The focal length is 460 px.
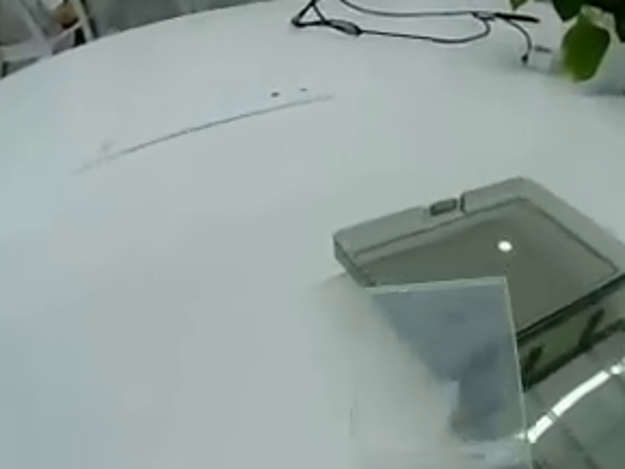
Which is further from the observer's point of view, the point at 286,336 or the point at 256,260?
the point at 256,260

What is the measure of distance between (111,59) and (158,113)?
334mm

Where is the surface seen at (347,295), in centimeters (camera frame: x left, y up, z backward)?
(-2.1, -3.6, -27.5)

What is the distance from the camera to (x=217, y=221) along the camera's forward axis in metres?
0.337

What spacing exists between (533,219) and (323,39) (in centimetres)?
52.0

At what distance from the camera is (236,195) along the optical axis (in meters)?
0.361

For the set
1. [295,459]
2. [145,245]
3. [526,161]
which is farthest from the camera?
[526,161]

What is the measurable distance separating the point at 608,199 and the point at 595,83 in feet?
0.993

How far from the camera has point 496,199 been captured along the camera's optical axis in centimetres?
30.1

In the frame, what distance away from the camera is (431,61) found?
608 mm

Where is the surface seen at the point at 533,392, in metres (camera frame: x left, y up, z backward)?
(-0.115, -0.083, -0.210)

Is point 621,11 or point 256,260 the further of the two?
point 621,11

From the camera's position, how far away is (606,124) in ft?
1.561

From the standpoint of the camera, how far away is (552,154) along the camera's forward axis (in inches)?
16.01

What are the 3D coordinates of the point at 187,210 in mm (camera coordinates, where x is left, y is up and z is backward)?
(99, 20, -350)

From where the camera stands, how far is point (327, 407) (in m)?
0.217

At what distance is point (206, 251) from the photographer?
312 millimetres

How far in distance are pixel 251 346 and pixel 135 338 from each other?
76 mm

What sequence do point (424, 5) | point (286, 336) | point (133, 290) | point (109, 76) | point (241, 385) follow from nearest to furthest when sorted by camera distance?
point (241, 385) → point (286, 336) → point (133, 290) → point (109, 76) → point (424, 5)

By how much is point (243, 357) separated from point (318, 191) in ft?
0.518

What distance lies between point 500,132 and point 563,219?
0.183m

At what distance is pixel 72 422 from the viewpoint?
21.7 centimetres
